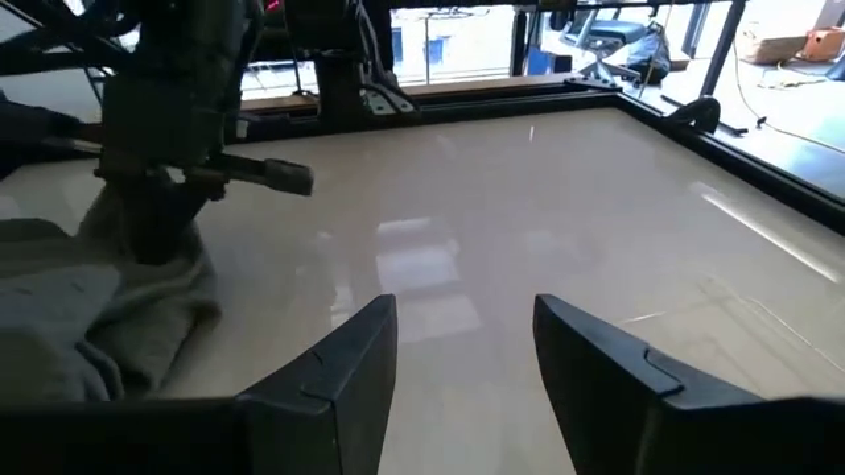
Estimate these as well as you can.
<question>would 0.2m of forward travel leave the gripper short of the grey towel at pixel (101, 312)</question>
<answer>No</answer>
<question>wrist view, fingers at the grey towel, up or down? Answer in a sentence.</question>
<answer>In this camera frame, the fingers aim at the grey towel once they move down.</answer>
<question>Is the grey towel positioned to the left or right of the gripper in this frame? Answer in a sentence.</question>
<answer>From the hand's current position, the grey towel is to the left.</answer>
